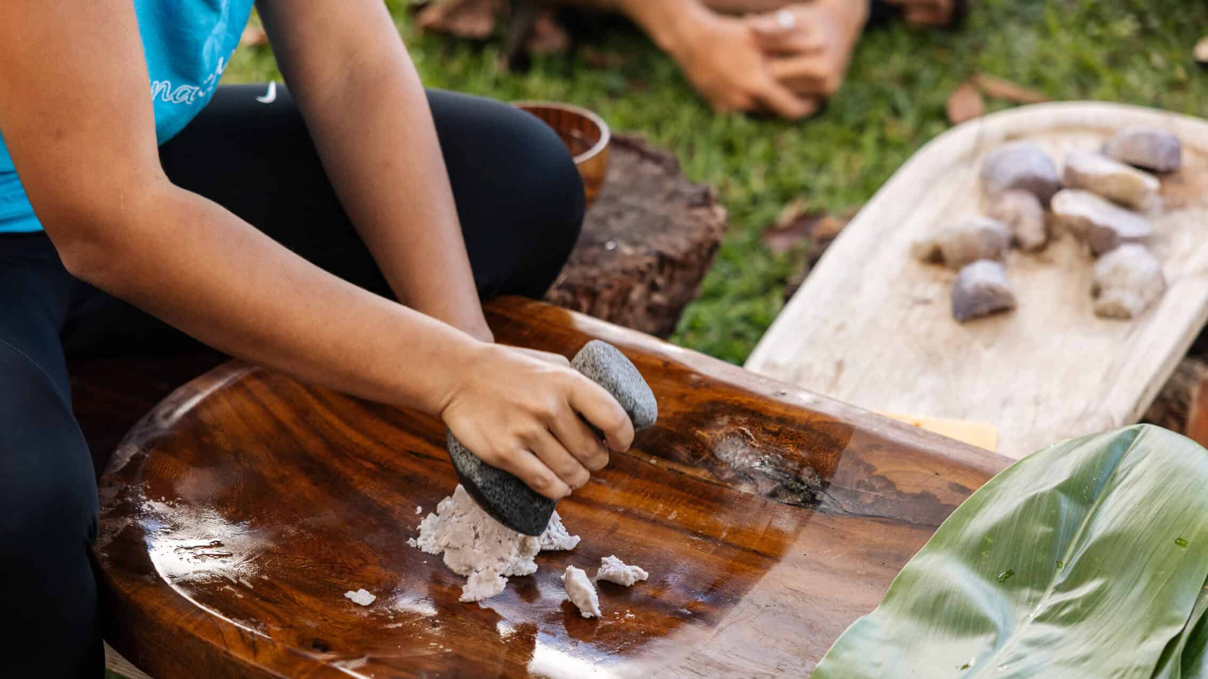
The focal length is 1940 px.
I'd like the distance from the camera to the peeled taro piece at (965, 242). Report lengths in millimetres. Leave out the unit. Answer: 2039
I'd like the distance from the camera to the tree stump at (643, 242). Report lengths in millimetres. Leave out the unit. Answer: 2066
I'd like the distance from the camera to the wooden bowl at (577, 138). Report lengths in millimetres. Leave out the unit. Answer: 2097
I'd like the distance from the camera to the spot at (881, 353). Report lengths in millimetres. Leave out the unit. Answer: 1956
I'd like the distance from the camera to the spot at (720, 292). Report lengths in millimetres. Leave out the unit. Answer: 2438
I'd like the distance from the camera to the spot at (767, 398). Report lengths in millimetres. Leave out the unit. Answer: 1601
